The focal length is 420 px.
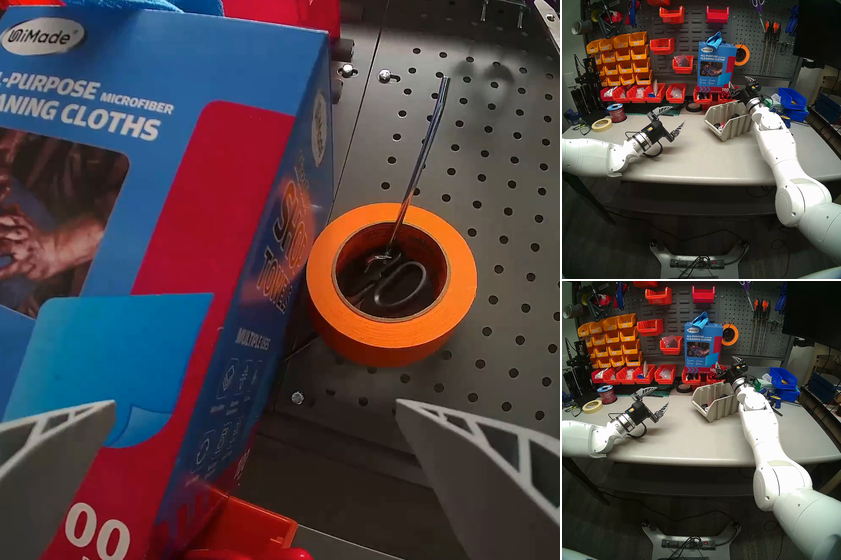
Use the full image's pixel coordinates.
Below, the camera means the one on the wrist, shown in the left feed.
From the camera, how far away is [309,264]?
28.5cm

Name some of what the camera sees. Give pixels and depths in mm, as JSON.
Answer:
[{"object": "blue cloth carton", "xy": [102, 232], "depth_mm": 156}]

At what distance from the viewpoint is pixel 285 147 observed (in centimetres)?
15.5

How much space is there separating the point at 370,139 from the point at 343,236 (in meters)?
0.123

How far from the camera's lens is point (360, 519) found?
0.943 feet

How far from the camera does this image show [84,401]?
14.3 centimetres

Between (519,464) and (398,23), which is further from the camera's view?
(398,23)

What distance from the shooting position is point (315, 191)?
23.4 centimetres

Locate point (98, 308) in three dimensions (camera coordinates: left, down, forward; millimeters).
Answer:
(68, 10, 150)

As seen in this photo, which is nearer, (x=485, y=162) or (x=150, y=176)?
(x=150, y=176)

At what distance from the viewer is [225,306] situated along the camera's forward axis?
146 mm

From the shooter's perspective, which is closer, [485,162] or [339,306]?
[339,306]

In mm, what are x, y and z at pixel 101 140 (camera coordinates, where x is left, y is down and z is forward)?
(73, -58, 164)

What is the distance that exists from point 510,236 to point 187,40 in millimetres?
280

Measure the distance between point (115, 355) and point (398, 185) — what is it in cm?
28.2

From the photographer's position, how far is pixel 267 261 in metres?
0.173

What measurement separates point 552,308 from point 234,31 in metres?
0.293

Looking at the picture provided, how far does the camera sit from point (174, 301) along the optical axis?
0.147 m
